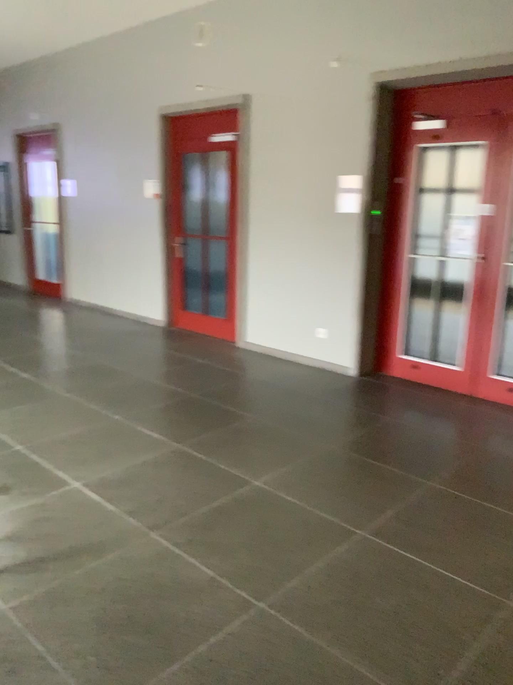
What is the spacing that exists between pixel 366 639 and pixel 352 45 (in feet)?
14.1

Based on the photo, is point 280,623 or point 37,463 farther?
point 37,463

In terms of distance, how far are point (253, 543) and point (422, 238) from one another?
3.11 m

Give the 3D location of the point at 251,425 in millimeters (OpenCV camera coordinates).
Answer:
(-29, 617, 3898)

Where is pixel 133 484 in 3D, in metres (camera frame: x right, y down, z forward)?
(-0.65, 0.80, 3.06)

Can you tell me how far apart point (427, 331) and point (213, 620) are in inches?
134

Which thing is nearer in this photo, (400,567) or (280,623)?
(280,623)

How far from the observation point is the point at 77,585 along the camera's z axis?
2250 mm

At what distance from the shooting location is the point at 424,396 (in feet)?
15.0

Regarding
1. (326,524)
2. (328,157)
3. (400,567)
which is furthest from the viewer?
(328,157)

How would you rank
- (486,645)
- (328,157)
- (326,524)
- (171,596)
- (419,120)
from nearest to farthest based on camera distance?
1. (486,645)
2. (171,596)
3. (326,524)
4. (419,120)
5. (328,157)

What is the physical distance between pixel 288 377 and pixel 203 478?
6.36 feet

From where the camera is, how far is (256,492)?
3.01m

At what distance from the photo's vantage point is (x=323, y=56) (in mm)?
4793

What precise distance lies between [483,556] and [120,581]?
1553 mm

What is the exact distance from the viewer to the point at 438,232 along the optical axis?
4625 mm

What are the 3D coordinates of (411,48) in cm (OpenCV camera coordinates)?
(117, -215, 429)

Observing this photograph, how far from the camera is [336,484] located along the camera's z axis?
10.2 ft

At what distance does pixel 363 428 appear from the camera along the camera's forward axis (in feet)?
12.7

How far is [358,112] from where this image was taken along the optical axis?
184 inches

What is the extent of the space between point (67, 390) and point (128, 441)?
3.72ft

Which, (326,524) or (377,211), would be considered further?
(377,211)

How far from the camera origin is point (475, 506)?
9.57 feet
